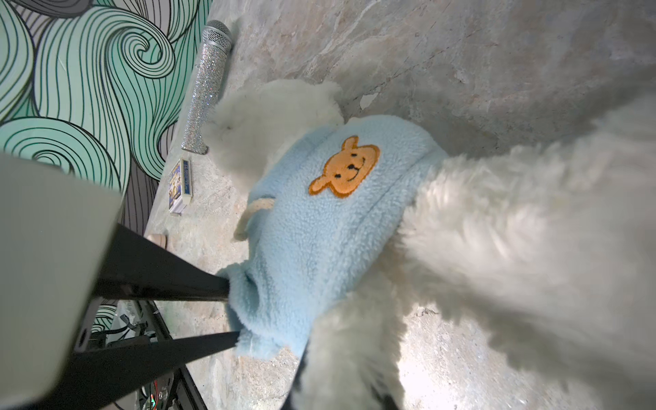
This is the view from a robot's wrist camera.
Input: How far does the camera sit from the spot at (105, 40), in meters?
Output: 0.492 meters.
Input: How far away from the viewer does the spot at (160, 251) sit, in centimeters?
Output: 10.3 centimeters.
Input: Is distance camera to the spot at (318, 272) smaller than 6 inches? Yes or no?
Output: Yes.
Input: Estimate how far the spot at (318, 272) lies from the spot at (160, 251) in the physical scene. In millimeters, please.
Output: 73 millimeters.
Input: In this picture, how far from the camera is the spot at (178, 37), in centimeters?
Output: 57.7 centimeters.
